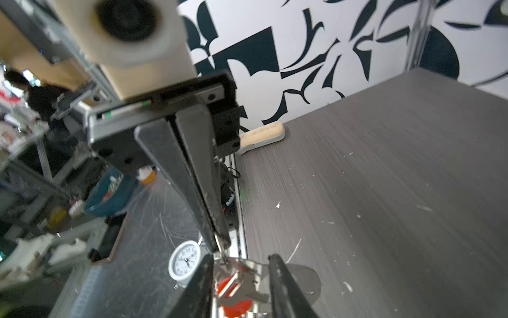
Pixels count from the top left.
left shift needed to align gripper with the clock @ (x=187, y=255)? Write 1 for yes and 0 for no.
1
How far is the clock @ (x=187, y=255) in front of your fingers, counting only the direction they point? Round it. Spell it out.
Twenty-two centimetres
